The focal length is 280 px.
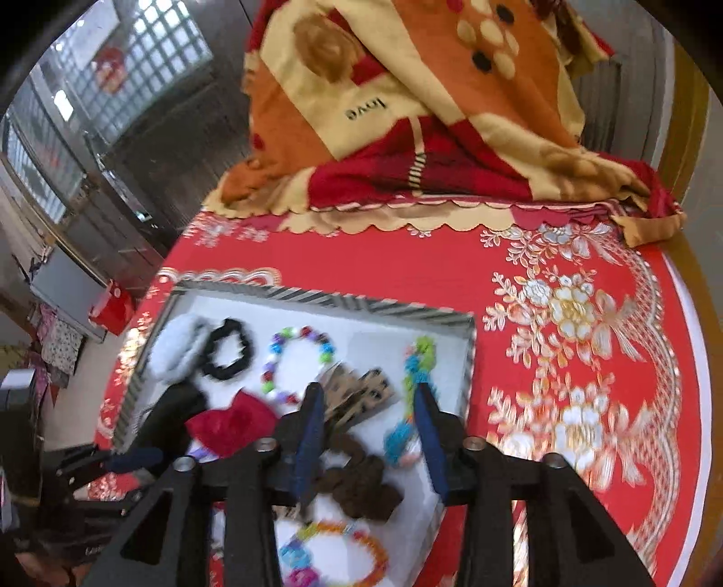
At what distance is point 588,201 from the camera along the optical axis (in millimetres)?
230

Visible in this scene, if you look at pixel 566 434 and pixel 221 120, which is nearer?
pixel 566 434

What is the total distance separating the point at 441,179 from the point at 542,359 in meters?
0.22

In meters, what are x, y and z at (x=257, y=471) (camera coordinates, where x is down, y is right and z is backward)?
(0.042, -0.030, -0.066)

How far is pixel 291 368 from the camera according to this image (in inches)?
9.03

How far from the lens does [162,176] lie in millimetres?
685

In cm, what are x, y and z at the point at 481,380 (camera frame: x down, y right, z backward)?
(4.5, 8.7, -19.1)

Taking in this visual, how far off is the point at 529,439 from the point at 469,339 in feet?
0.28

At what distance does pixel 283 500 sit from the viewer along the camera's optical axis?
0.06 metres

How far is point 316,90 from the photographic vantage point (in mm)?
296

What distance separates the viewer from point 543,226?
0.24m

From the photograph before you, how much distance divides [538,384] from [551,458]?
0.13m

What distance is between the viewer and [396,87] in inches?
10.90

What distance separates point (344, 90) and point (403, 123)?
0.11 m

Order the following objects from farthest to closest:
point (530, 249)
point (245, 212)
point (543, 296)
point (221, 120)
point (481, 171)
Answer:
point (221, 120) > point (245, 212) > point (481, 171) > point (530, 249) > point (543, 296)

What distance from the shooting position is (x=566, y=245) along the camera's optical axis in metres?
0.23

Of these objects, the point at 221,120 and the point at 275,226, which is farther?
the point at 221,120

